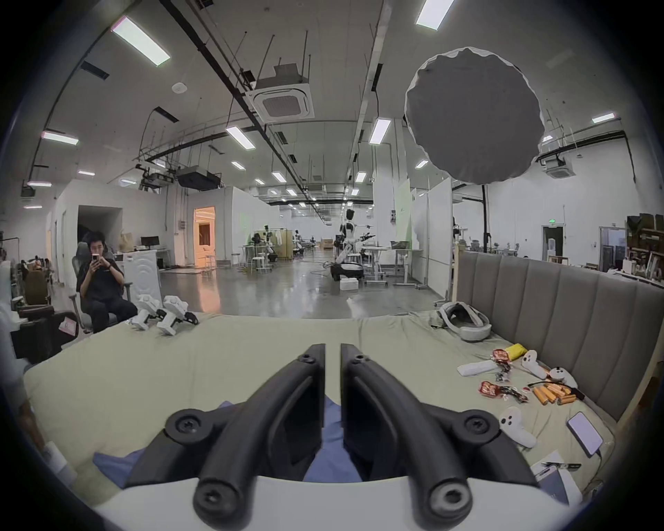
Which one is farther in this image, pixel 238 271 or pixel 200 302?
pixel 238 271

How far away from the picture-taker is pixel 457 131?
76.5cm

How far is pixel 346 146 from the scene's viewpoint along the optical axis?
6.337 meters

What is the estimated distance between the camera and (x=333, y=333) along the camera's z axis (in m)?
0.838

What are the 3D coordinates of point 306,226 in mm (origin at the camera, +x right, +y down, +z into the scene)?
(-945, -1475, 7294)

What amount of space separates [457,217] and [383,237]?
4.932m

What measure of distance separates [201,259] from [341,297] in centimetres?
602.2

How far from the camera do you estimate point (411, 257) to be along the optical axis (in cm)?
419.2

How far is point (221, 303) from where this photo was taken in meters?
2.838

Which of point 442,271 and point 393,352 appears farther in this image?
point 442,271

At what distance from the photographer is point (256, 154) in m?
6.183

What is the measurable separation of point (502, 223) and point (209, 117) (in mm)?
10762

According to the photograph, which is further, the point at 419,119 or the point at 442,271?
the point at 442,271

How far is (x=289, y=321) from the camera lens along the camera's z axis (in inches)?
38.24

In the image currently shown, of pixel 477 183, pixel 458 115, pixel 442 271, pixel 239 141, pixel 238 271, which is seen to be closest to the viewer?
pixel 458 115

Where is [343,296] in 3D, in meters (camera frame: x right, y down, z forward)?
(0.195, 0.492, 3.197)

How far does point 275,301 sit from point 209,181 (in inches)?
227.90

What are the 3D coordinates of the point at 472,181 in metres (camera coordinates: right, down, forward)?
(0.855, -0.514, 0.924)

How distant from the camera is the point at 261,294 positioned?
3363 mm

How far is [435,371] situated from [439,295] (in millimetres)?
2769

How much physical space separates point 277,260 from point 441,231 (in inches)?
227.69

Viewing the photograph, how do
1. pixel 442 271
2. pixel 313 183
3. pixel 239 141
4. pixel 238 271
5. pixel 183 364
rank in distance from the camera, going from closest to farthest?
pixel 183 364, pixel 442 271, pixel 239 141, pixel 238 271, pixel 313 183

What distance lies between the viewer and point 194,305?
2.652 metres
